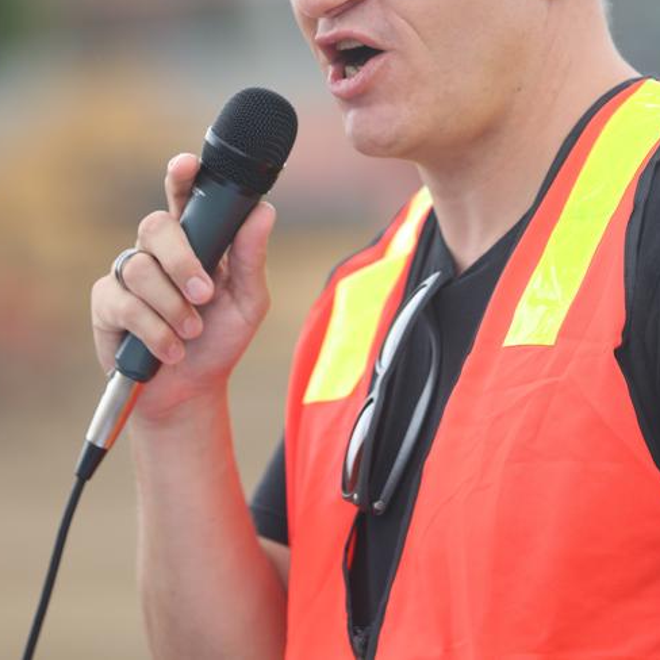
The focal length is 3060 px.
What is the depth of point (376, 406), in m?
4.547
